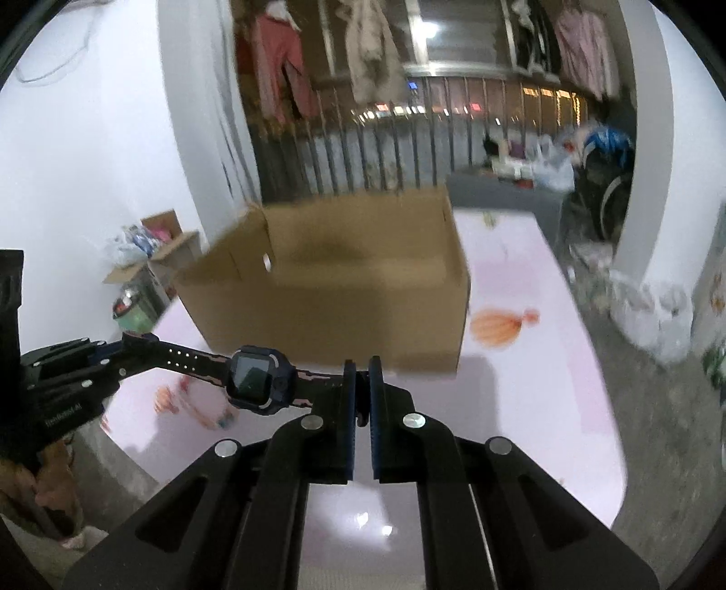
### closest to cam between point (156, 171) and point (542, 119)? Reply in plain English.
That would be point (156, 171).

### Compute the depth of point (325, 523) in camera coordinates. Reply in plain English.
I'd say 161 mm.

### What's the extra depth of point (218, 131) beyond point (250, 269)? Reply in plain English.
Roughly 671 mm.

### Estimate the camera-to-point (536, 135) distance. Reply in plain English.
About 1553 mm from the camera.

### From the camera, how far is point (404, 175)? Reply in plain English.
Maybe 2109 mm.

